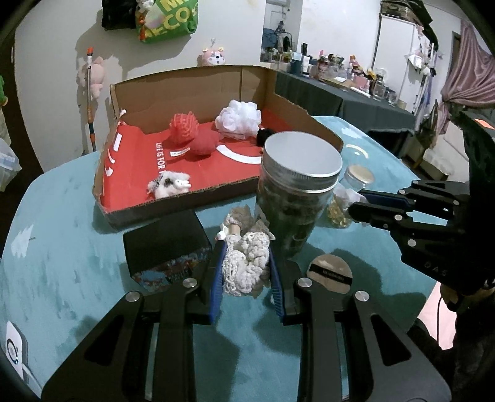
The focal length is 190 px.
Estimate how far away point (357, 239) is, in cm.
22.3
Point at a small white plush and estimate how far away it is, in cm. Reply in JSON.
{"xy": [170, 184], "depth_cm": 24.5}
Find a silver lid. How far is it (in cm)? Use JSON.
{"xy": [301, 154], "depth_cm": 11.9}
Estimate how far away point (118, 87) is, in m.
0.273
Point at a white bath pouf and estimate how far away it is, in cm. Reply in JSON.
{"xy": [238, 116], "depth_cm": 34.2}
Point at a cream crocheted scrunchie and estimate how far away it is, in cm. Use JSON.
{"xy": [247, 263], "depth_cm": 10.4}
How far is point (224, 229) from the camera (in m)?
0.134
